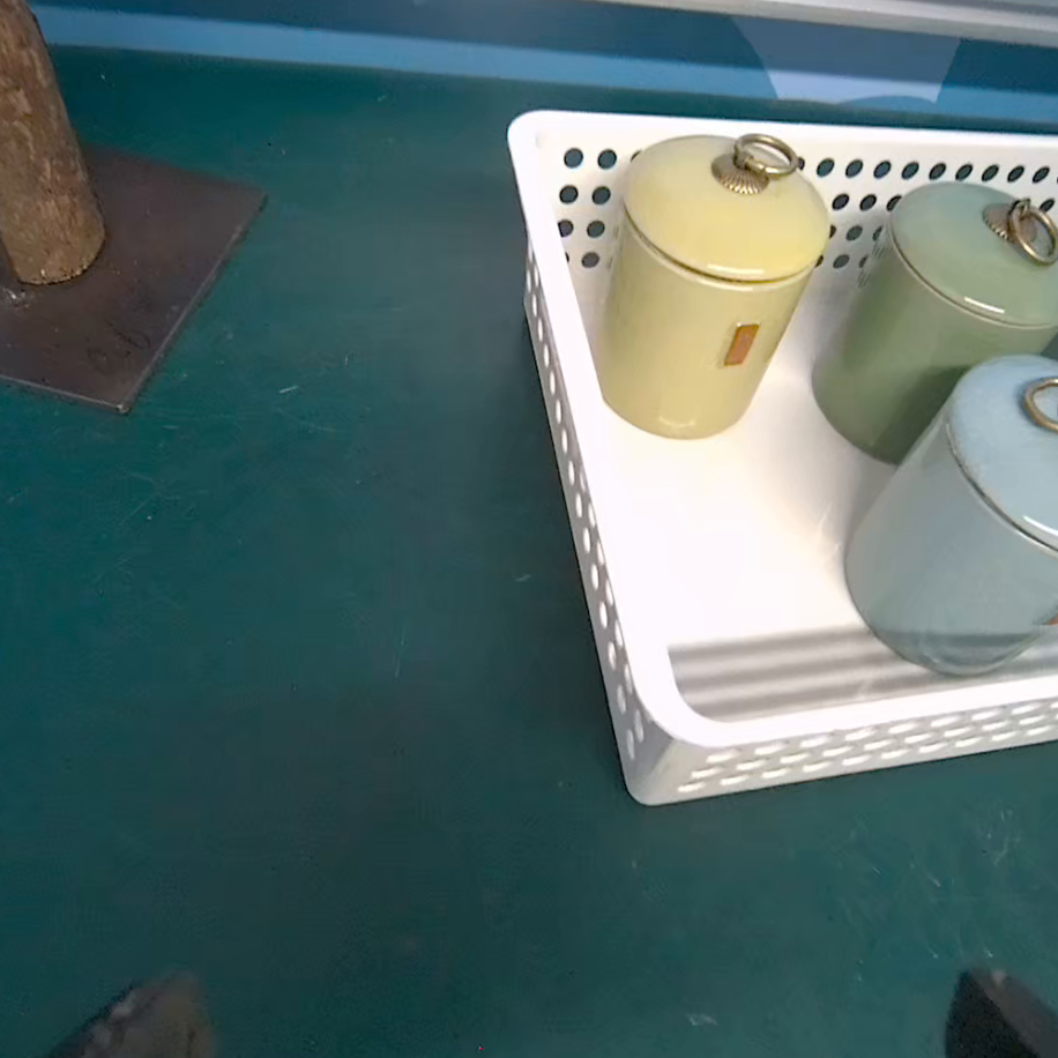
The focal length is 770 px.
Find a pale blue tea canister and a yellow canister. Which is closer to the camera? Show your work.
Pale blue tea canister: pixel (1029, 500), depth ≈ 22.9 cm
Yellow canister: pixel (722, 240), depth ≈ 27.1 cm
Depths: 22.9 < 27.1
Closer to the camera: pale blue tea canister
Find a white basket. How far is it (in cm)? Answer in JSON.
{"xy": [760, 693], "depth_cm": 28.1}
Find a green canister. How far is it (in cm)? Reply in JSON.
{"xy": [976, 283], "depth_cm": 28.2}
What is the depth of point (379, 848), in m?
0.239
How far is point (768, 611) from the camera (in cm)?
29.9
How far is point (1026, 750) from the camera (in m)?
0.289
